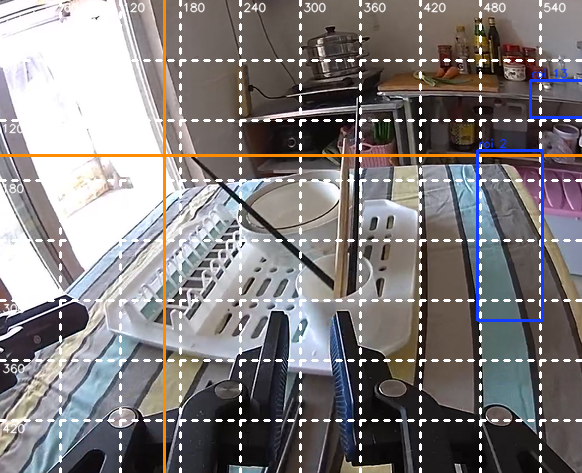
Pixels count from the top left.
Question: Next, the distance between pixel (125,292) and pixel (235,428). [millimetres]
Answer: approx 449 mm

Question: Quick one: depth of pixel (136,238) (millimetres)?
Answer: It's roughly 641 mm from the lens.

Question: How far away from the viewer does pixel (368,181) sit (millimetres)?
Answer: 586 mm.

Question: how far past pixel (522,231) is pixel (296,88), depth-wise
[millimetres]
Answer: 928 mm.

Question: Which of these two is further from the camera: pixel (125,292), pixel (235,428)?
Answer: Pixel (125,292) is further away.

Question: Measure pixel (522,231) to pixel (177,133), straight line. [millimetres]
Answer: Somewhere around 1283 mm.

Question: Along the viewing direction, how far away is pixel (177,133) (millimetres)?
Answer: 1319 mm from the camera.

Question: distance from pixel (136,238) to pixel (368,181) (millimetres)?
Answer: 454 mm or so.

